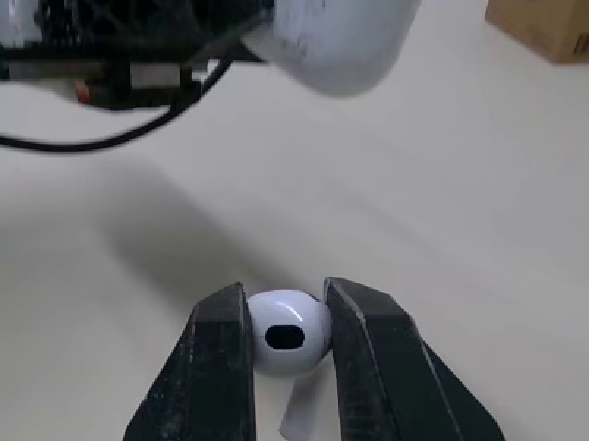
<question>What depth does the camera see pixel 172,69 at in meters?</question>
<answer>Roughly 0.190 m.</answer>
<question>Guess how far pixel 384,299 is from the lens. [meters]</question>
<answer>Roughly 0.087 m.</answer>
<question>Pixel 122,97 is how far from the camera in meters?</question>
<answer>Roughly 0.193 m.</answer>
<question>Which is closest to the camera between pixel 315,5 and pixel 72,304?</question>
<answer>Pixel 315,5.</answer>
<question>Length of the straight line joining pixel 122,97 and pixel 216,418 in meters?</question>
<answer>Roughly 0.154 m.</answer>
<question>Work out which of pixel 557,22 and pixel 216,418 is closer to the camera.</question>
<answer>Pixel 216,418.</answer>
<question>How far is pixel 172,69 to pixel 315,5 in meters?</question>
<answer>Roughly 0.060 m.</answer>
